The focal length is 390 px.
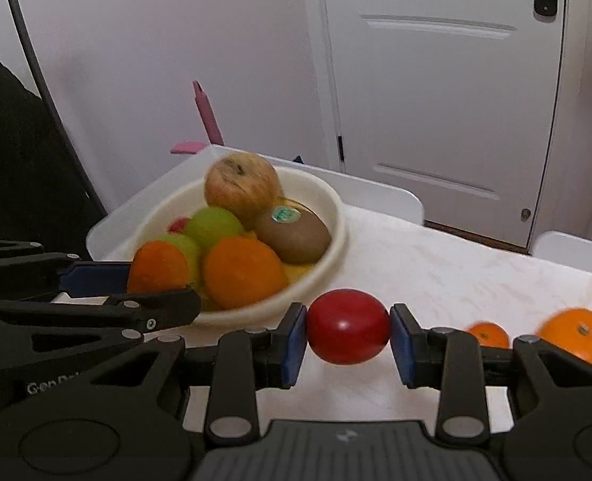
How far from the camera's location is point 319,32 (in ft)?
3.98

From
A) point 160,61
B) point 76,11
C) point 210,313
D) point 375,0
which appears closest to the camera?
point 210,313

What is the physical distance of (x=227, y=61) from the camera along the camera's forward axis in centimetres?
101.9

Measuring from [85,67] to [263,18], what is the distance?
0.58m

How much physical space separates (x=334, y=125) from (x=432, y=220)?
526 mm

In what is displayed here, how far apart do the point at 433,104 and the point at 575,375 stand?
123.8 cm

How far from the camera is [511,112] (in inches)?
39.34

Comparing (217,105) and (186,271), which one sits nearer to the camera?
(186,271)

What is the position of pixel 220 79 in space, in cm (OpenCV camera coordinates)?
(-21.8, -44.4, 102.6)

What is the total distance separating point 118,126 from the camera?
2.715 feet

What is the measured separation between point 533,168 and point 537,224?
0.714ft

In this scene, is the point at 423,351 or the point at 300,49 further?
the point at 300,49

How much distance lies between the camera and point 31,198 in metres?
0.57

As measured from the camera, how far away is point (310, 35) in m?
1.24

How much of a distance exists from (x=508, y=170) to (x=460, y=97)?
28.7cm

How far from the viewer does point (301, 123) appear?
137.1 centimetres

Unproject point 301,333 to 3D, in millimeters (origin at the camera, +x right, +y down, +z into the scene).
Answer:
(1, 31, 128)

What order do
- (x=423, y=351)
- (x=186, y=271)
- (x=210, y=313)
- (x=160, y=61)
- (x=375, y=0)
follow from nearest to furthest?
1. (x=423, y=351)
2. (x=186, y=271)
3. (x=210, y=313)
4. (x=160, y=61)
5. (x=375, y=0)

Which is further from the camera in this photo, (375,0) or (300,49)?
(300,49)

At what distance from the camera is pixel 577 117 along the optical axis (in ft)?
2.85

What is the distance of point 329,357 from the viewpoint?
132 mm

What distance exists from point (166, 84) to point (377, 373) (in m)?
0.88

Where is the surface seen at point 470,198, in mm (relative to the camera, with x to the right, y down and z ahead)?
(608, -145, 1284)
